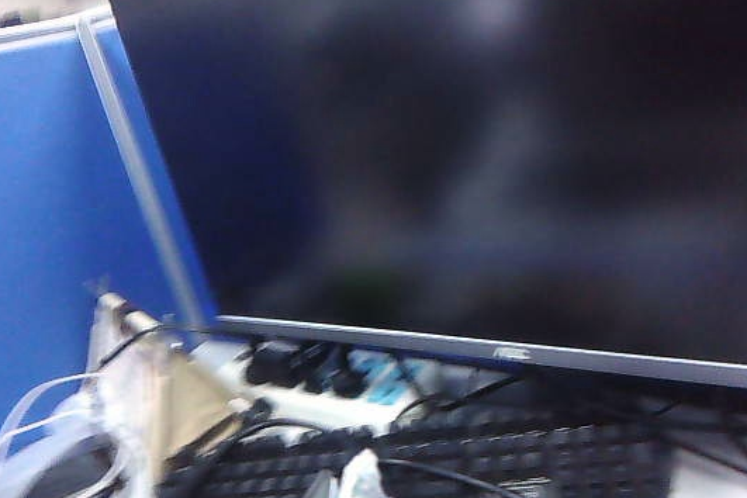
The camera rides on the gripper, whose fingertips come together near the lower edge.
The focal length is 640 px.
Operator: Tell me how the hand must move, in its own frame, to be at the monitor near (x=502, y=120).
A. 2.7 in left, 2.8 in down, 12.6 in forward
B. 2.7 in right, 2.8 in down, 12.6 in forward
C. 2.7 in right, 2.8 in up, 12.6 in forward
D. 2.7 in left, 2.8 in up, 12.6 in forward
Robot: B
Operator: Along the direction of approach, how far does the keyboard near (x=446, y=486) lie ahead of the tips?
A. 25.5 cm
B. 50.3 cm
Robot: A
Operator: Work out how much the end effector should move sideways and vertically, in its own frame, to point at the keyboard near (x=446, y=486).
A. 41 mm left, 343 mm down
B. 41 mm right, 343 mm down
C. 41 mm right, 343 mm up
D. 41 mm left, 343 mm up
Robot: B
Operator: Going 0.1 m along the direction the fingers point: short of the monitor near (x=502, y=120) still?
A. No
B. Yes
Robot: B
